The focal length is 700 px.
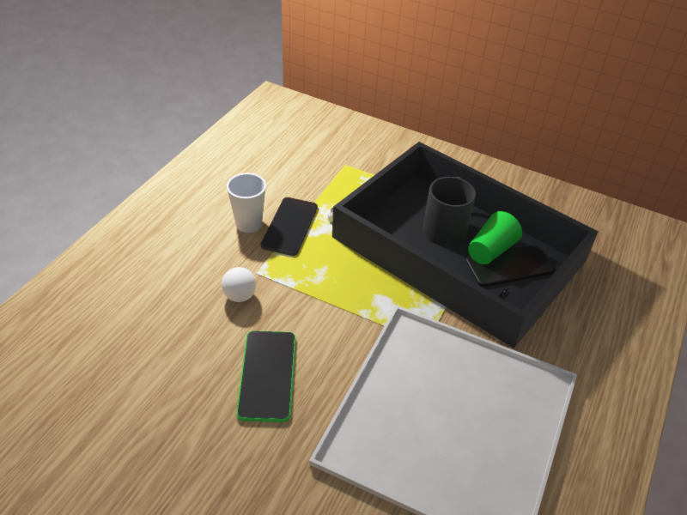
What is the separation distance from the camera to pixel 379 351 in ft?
3.59

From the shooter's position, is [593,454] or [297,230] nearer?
[593,454]

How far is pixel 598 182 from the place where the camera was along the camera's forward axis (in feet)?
4.92

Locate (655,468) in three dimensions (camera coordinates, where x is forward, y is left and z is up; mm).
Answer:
(1684, -750, -507)

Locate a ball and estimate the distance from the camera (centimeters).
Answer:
(239, 284), 112.0 centimeters

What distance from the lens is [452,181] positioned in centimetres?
126.1

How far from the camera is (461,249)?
126.5 cm

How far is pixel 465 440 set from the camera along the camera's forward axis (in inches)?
39.06

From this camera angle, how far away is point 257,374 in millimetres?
1050

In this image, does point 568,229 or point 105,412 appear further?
point 568,229

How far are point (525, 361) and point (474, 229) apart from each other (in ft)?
0.99

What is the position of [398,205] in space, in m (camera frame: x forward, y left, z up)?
(1.341, -0.104, 0.100)

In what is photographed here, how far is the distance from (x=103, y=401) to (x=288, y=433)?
27.4cm

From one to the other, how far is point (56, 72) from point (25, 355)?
2.04m

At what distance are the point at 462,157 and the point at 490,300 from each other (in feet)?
1.53

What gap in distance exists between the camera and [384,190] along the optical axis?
4.353ft

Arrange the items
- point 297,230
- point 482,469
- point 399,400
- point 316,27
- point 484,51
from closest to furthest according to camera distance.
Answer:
point 482,469
point 399,400
point 297,230
point 484,51
point 316,27

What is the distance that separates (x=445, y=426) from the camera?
1.01 metres
